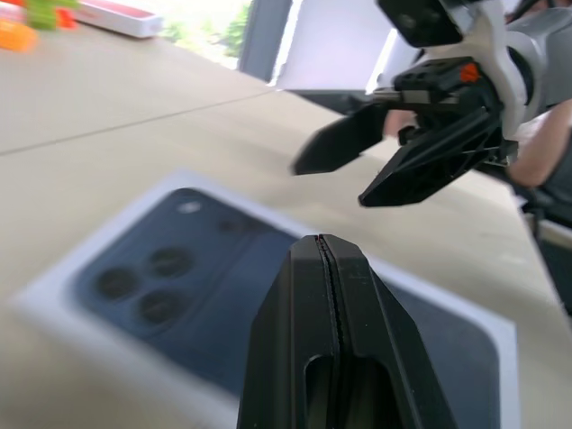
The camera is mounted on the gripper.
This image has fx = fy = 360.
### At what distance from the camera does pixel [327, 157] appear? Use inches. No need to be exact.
Roughly 9 in

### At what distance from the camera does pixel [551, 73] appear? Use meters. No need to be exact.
Roughly 0.20 m

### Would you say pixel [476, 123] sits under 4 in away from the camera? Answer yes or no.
No

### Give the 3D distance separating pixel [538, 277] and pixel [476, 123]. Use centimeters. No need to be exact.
Roughly 21 cm

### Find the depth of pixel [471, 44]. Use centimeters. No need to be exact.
Roughly 19 cm

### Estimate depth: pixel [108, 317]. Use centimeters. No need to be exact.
Roughly 14 cm

